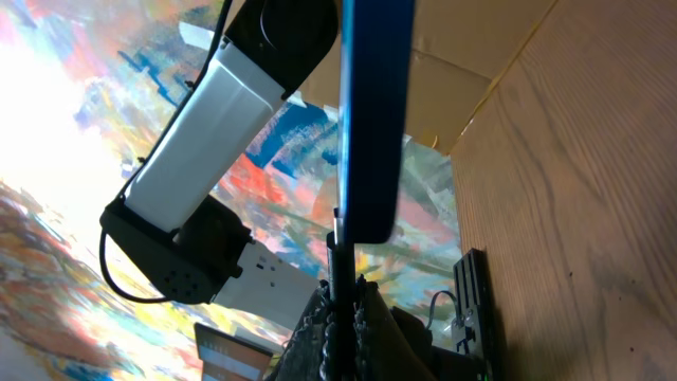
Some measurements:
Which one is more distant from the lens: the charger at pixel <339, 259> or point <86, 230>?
Point <86, 230>
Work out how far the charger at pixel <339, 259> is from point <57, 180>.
1575 mm
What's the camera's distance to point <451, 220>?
1058 mm
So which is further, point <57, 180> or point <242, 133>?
Point <57, 180>
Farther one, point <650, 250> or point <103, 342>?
Point <103, 342>
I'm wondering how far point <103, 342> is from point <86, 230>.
1468 mm
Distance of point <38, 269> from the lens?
1819 mm
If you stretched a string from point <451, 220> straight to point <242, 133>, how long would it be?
925 mm
